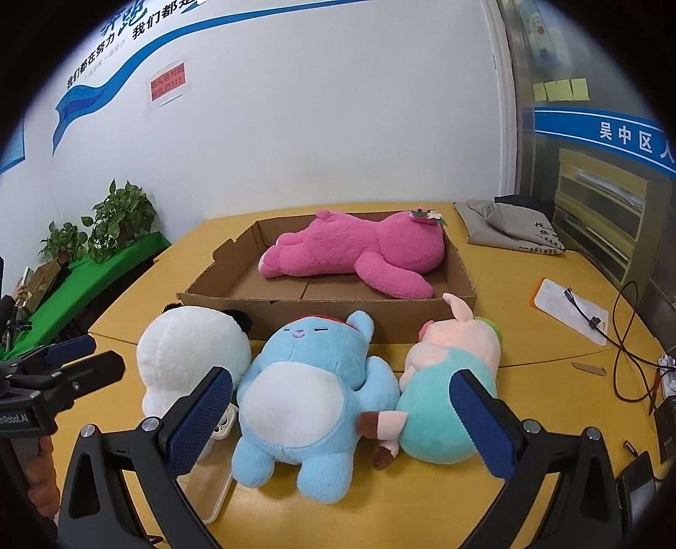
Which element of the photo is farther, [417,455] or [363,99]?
[363,99]

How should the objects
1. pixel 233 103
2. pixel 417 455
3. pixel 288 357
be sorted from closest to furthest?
pixel 417 455, pixel 288 357, pixel 233 103

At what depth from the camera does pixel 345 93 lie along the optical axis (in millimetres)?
747

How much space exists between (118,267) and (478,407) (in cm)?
137.4

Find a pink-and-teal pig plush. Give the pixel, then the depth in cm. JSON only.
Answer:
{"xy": [428, 411], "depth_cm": 18.5}

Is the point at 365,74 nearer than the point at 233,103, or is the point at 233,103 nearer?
the point at 365,74

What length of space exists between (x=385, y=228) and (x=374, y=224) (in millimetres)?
30

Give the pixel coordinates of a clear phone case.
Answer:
(217, 477)

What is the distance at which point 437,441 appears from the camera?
0.572 feet

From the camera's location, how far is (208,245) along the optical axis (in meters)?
0.798

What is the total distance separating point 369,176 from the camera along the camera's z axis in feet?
3.037

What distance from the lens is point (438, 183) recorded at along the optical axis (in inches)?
35.38

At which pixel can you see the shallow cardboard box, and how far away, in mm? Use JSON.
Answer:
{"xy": [236, 270], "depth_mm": 549}

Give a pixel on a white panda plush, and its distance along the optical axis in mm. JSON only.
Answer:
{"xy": [190, 354], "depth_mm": 245}

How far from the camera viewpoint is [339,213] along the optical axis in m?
0.501

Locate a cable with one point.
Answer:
[595, 323]

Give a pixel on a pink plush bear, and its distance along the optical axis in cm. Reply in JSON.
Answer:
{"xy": [359, 249], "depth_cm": 45.8}

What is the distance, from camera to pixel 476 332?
0.816 ft

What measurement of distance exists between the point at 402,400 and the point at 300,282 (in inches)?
13.68

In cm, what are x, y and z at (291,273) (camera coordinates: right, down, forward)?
(-9.2, -3.7, 50.6)

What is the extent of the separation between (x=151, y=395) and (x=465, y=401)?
1.081 ft

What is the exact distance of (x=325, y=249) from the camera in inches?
18.56

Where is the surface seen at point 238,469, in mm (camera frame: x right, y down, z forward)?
(-93, 164, 187)
